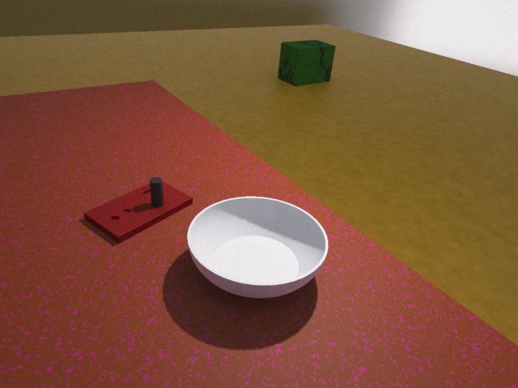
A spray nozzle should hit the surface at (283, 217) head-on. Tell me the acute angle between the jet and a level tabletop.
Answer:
around 26°
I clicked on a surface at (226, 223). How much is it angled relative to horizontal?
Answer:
around 52°
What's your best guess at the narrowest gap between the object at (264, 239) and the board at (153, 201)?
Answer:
around 8.0 cm
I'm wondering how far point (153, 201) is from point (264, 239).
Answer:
around 16.5 cm
